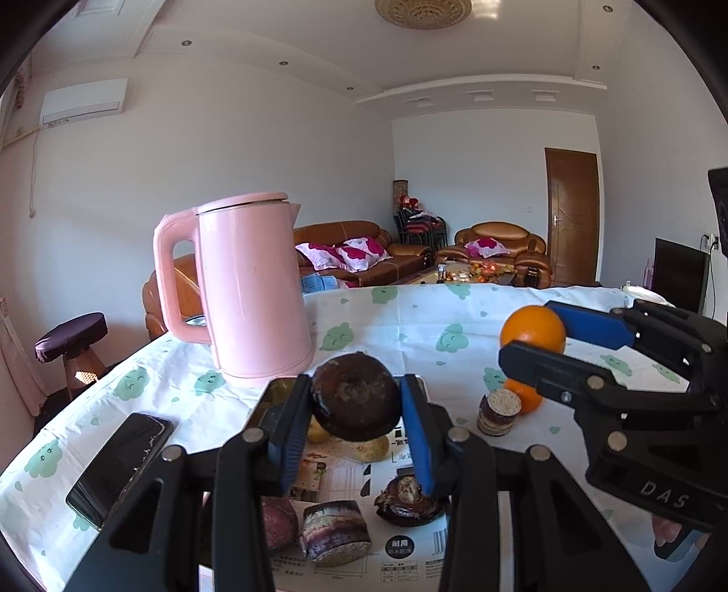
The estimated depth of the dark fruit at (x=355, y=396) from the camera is 0.10 meters.
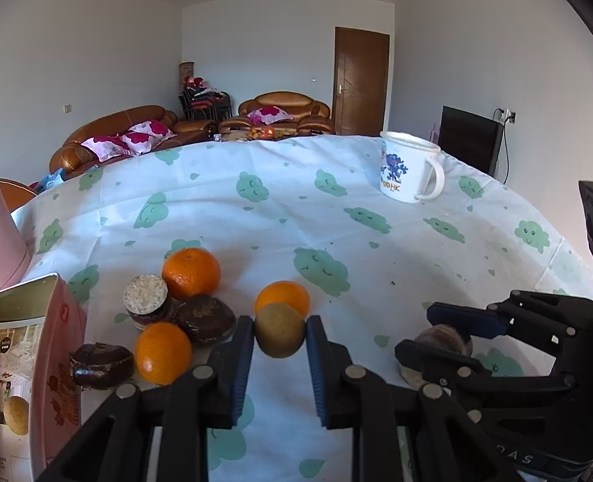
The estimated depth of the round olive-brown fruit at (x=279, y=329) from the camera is 0.11 meters.
